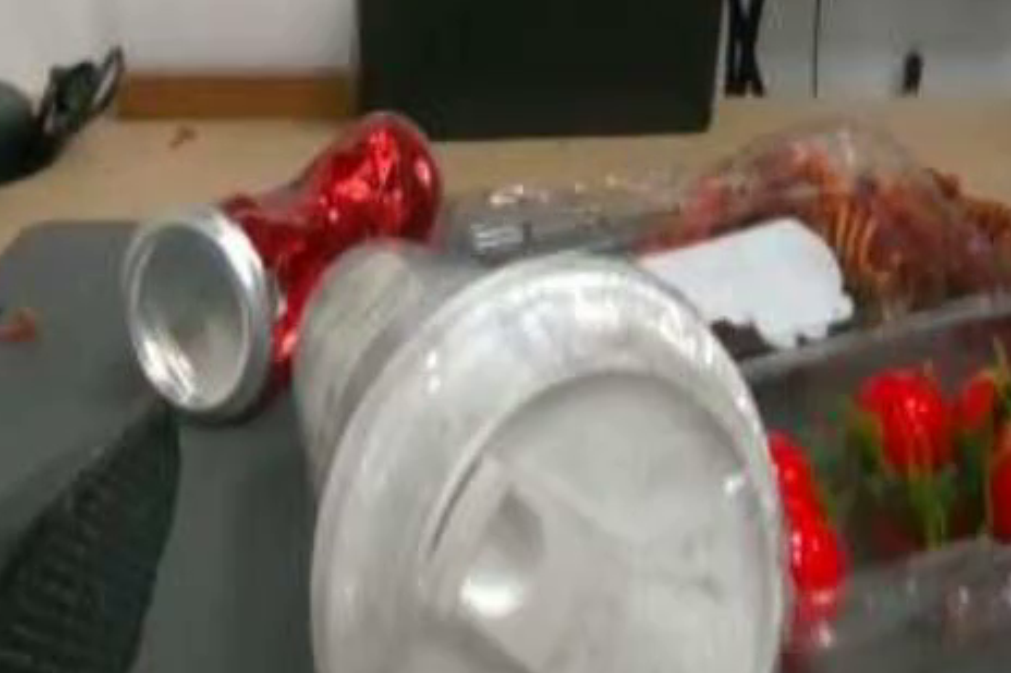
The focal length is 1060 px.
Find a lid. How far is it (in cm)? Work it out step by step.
Location: (545, 573)
Edges: (310, 577), (785, 577)
Size in pixels = 785 - 310 = 475 px
Real size: about 8.9 cm
Distance = focal length * real size / size in pixels = 1060 * 8.9 / 475 = 19.9 cm
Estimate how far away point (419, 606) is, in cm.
17.5
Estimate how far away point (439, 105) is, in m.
0.668
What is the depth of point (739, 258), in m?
0.400
